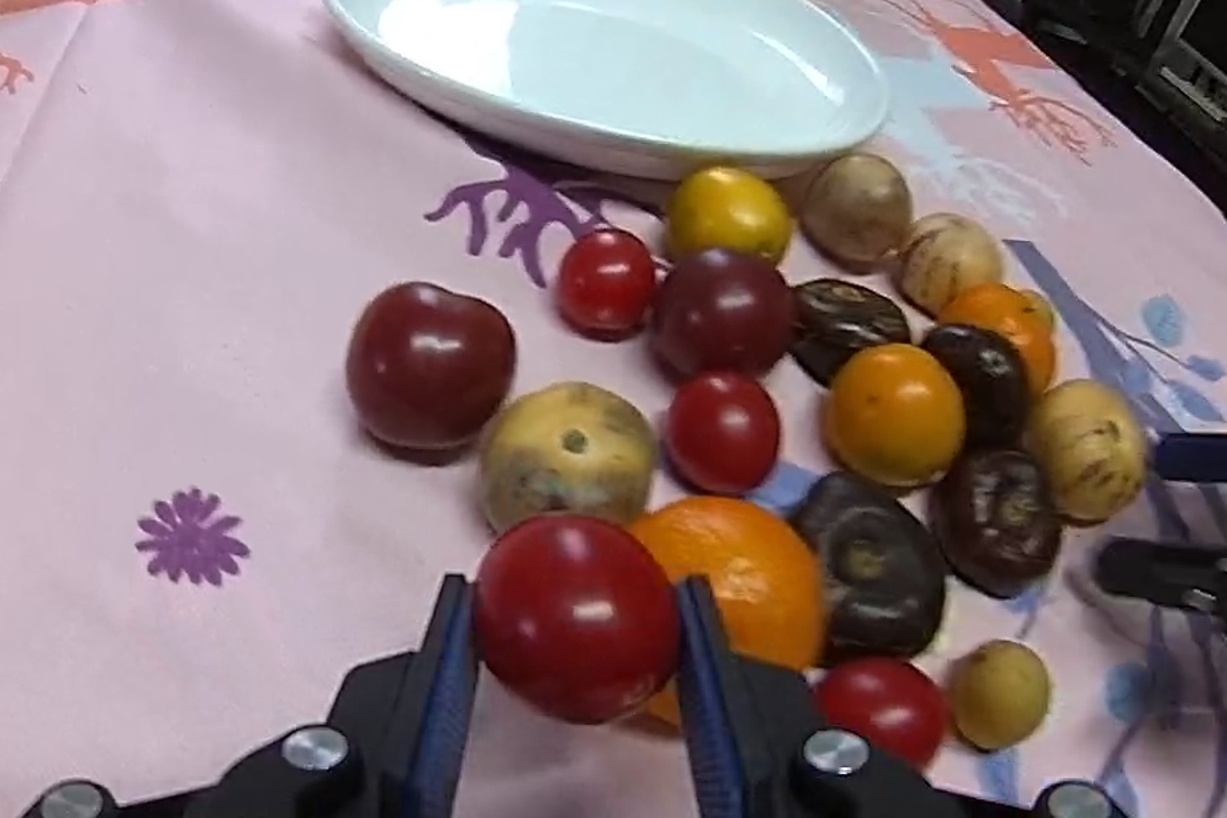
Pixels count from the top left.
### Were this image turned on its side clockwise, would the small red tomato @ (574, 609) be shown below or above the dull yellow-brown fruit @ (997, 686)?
above

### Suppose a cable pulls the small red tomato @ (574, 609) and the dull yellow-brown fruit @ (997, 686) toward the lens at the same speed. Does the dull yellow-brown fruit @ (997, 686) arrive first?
no

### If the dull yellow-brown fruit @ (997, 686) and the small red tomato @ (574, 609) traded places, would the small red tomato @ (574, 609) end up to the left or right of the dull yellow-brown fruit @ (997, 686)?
right

